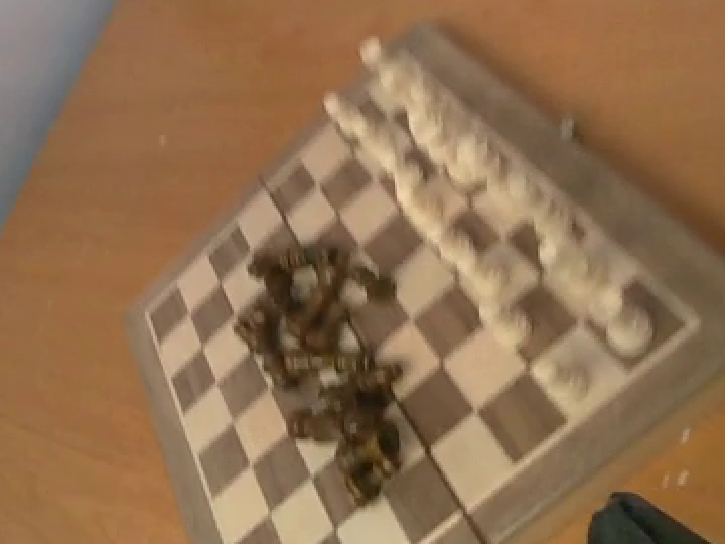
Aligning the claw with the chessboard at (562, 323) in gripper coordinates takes 0.120m to the right and 0.114m down.
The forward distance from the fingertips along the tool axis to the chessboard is 0.217m.
